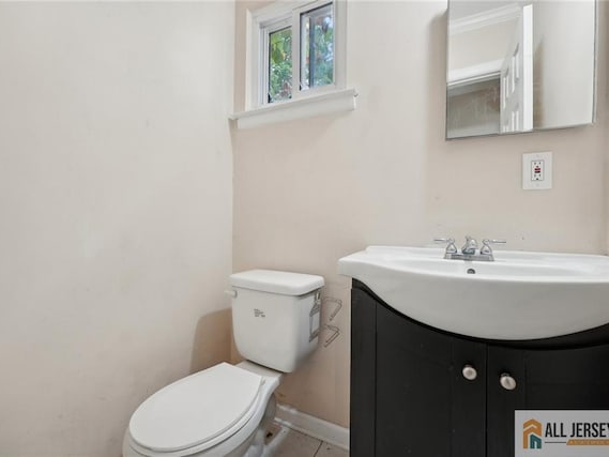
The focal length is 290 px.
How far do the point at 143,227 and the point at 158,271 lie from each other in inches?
7.3

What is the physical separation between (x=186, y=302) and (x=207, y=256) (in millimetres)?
220

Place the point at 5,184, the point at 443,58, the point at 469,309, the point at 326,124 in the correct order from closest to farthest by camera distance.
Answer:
the point at 469,309
the point at 5,184
the point at 443,58
the point at 326,124

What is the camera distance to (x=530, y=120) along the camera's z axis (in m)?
0.85

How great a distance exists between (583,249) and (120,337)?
5.00 ft

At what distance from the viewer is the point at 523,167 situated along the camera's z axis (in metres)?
0.88

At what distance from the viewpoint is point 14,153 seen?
82 centimetres

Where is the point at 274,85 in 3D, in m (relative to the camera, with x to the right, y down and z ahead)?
(-0.16, -0.75, 1.53)

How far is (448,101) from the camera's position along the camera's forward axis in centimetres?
97

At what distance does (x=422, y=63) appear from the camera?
103 centimetres

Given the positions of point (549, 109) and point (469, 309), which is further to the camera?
point (549, 109)

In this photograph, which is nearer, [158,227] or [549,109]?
[549,109]

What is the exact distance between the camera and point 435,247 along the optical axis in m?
1.00

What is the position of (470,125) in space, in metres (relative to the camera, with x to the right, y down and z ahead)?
(0.55, -0.34, 0.95)

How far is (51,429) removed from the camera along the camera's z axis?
2.97ft

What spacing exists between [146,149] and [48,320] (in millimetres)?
641

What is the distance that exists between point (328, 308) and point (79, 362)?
874mm

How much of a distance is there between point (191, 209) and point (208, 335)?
60cm

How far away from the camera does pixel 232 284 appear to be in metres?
1.18

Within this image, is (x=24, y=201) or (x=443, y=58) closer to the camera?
(x=24, y=201)

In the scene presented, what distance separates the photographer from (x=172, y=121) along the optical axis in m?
1.19

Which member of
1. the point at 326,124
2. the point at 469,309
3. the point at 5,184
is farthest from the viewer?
the point at 326,124

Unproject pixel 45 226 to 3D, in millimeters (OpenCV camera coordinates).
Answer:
(-771, -6, 880)
